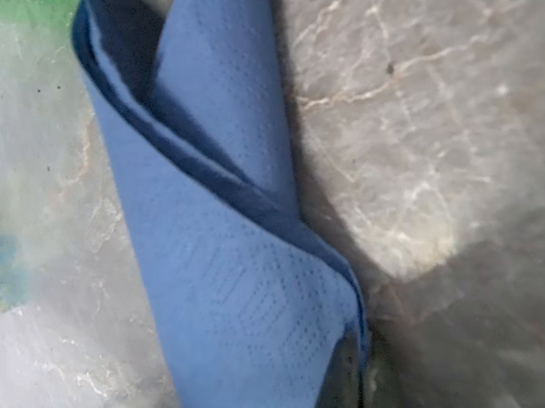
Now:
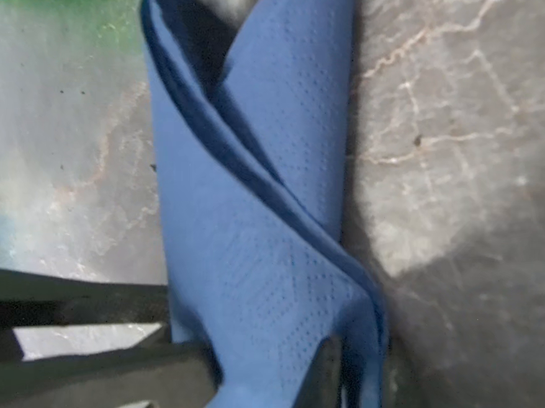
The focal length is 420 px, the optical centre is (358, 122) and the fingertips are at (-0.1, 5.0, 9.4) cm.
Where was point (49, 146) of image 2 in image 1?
[35, 150]
